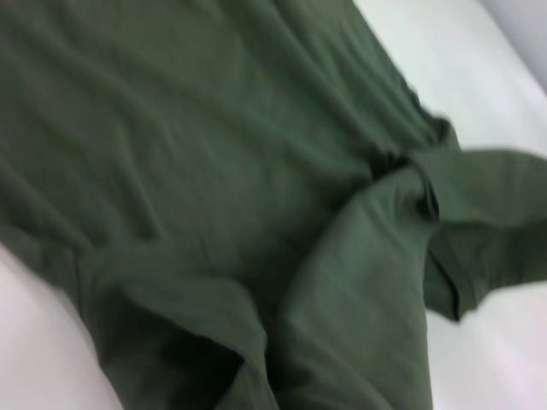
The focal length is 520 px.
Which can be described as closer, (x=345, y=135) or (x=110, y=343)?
(x=110, y=343)

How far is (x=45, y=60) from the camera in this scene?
29.7 cm

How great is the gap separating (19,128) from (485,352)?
355 mm

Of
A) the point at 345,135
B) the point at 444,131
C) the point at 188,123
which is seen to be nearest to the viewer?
the point at 188,123

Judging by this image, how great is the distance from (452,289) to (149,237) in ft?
0.777

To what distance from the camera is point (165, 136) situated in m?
0.318

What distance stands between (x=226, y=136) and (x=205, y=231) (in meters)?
0.077

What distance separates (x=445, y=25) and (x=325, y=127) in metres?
0.362

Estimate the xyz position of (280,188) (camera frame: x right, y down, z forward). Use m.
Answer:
(0.009, -0.014, 0.355)

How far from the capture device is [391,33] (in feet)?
1.877

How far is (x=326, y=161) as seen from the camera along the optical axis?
384 mm

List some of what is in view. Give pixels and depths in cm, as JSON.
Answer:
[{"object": "shirt", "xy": [214, 196], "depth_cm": 31.9}]

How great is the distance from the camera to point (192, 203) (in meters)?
0.307

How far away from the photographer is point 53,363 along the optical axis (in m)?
0.228

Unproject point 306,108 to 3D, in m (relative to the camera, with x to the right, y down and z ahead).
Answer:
(0.030, -0.079, 0.411)

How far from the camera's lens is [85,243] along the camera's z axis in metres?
0.258

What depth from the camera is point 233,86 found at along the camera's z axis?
37.4 cm

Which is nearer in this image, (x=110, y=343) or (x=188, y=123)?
(x=110, y=343)
